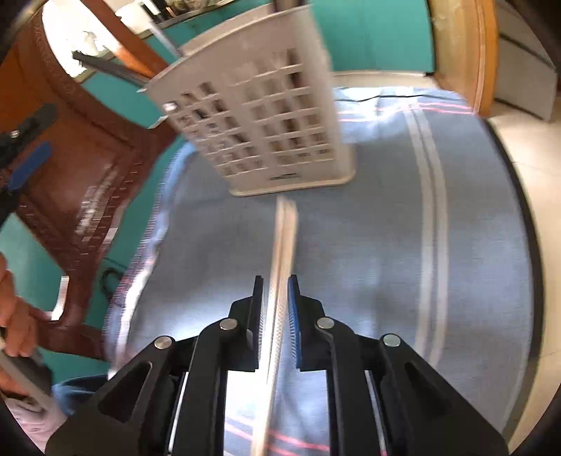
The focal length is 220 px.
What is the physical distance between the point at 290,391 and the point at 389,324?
0.266 feet

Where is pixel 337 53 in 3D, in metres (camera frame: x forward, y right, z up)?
(0.951, 0.357, 1.056)

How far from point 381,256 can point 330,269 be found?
4.0 centimetres

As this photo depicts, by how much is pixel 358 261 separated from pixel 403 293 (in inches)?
1.65

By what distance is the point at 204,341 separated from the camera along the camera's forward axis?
0.219ft

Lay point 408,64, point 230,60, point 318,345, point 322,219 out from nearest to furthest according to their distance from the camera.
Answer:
point 318,345
point 230,60
point 322,219
point 408,64

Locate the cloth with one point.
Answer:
[403, 246]

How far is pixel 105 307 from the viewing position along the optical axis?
23.44 inches

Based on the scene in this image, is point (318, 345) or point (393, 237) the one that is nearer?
point (318, 345)

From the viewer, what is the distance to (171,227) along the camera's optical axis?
24.2 centimetres

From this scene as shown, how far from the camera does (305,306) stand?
0.303 feet

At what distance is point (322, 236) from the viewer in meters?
0.174

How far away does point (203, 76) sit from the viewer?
0.351 ft

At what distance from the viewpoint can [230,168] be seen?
0.653 feet

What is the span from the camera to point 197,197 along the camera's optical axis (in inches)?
9.84

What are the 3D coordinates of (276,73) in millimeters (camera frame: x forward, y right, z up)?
(106, -1, 93)

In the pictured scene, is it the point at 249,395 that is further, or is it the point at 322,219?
the point at 322,219

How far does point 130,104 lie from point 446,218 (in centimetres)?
91.2
